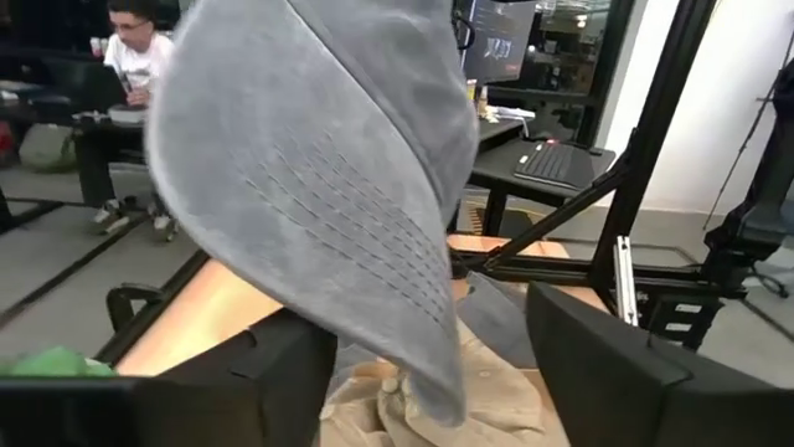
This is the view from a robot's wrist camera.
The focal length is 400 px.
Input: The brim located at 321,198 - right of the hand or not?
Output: no
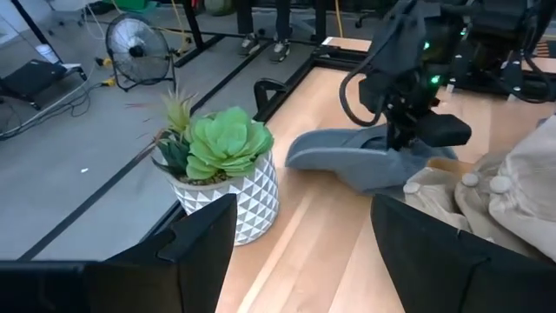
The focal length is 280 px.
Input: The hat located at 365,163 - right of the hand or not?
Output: yes
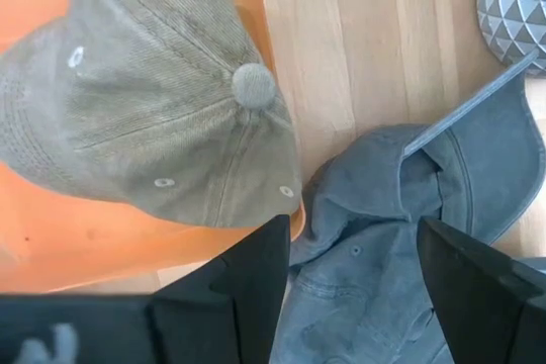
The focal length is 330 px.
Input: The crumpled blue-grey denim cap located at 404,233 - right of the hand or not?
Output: yes
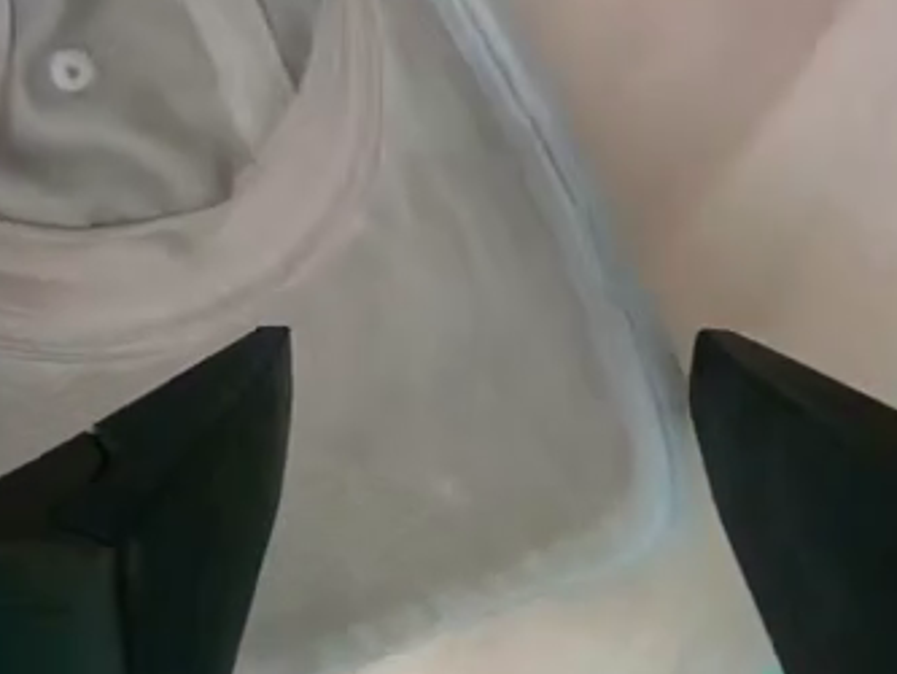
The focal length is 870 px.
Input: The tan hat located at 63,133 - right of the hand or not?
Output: no
